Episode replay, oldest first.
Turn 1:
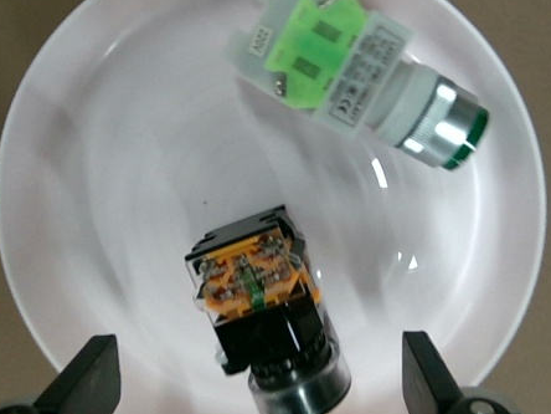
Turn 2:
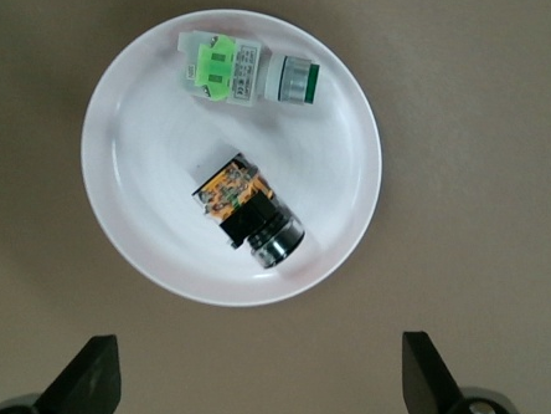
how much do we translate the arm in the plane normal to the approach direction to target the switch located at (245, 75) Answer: left by 0.01 m, up by 0.10 m
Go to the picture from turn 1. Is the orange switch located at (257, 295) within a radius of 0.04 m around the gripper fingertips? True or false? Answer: true
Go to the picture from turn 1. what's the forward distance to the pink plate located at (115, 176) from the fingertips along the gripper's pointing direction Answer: approx. 0.02 m
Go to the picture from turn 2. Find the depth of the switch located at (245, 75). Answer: approx. 0.27 m
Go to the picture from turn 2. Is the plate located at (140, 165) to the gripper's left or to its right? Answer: left
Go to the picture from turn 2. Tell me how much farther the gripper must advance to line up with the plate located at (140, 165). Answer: approx. 0.16 m
